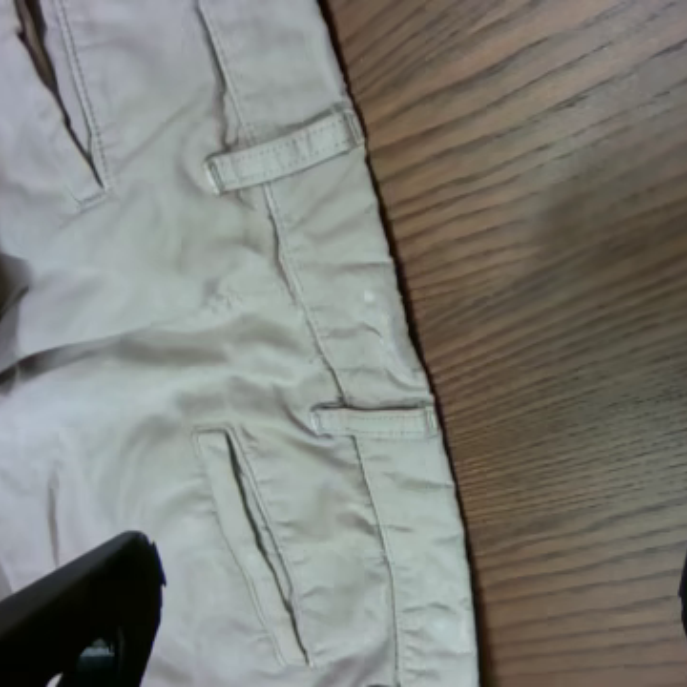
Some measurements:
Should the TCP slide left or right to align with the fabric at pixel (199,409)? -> left
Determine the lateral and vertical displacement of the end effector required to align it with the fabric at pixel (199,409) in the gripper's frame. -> left by 0.101 metres, down by 0.073 metres
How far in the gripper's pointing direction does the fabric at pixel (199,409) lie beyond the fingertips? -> 0.169 metres
